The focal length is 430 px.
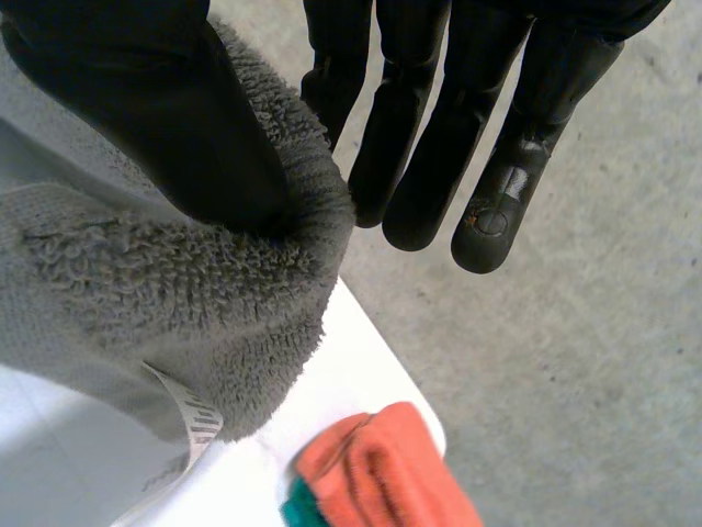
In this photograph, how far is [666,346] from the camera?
2.073 ft

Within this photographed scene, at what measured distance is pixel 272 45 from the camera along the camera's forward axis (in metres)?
0.762

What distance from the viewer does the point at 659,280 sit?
24.40 inches

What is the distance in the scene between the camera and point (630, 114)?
1.951 feet

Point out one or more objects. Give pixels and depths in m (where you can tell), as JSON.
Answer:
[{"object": "label", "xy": [202, 423]}, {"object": "orange cloth", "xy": [384, 472], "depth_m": 0.379}]

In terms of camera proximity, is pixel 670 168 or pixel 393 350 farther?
pixel 393 350

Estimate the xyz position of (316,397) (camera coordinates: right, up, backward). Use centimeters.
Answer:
(-3.8, -17.2, -53.9)

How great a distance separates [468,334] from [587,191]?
289 mm

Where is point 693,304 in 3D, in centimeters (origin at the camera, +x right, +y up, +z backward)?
(49.4, -6.4, -61.0)

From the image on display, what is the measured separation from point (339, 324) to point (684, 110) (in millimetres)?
567

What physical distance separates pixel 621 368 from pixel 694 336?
10.6 centimetres

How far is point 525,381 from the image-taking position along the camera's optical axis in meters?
0.716

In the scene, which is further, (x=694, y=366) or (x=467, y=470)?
(x=467, y=470)

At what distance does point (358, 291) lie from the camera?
0.794 metres

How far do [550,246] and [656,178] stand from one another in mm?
165

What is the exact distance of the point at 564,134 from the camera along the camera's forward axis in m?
0.629

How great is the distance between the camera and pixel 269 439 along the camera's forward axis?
0.442m
